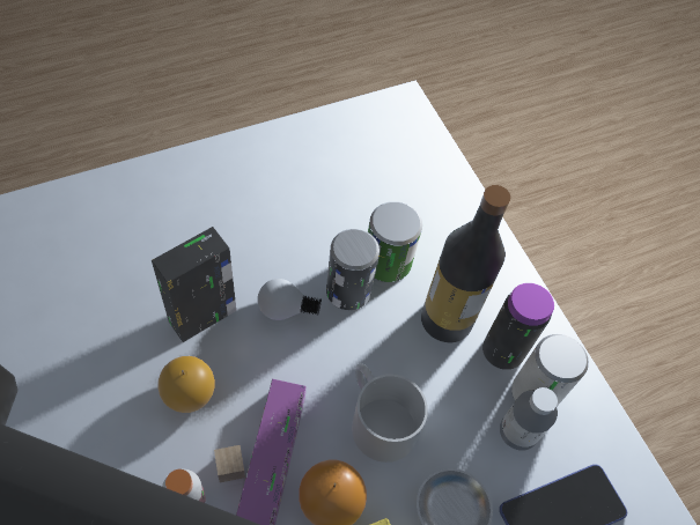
- distance from camera to the bottle at (466, 271)?
A. 92.8 cm B. 154.4 cm
- A. 92.8 cm
- Compute the depth of the jar at (518, 325) in camera coordinates.
A. 96.2 cm B. 339.3 cm C. 180.7 cm D. 51.2 cm
- A. 96.2 cm
- how far apart the phone at (565, 507) and the jar at (518, 325)
A. 4.6 cm B. 7.9 cm C. 13.7 cm D. 23.7 cm
- D. 23.7 cm
- Tell me how far it is between the cube at (229, 464) and the bottle at (466, 271).
A. 71.7 cm B. 37.9 cm
- B. 37.9 cm
- Need depth of the phone at (565, 507) from the camera.
A. 194.5 cm B. 137.5 cm C. 275.1 cm D. 97.2 cm
- D. 97.2 cm
- Need to know the nearer one: the cube at (229, 464) or the spot at pixel (664, 460).
A. the cube at (229, 464) B. the spot at pixel (664, 460)
- A. the cube at (229, 464)
- What's the depth to the spot at pixel (125, 461)?
A. 49.5 cm B. 187.4 cm C. 364.4 cm D. 96.3 cm
- D. 96.3 cm
- I'm checking: the spot at pixel (75, 501) further than 20 cm from the camera?
A. No B. Yes
- B. Yes
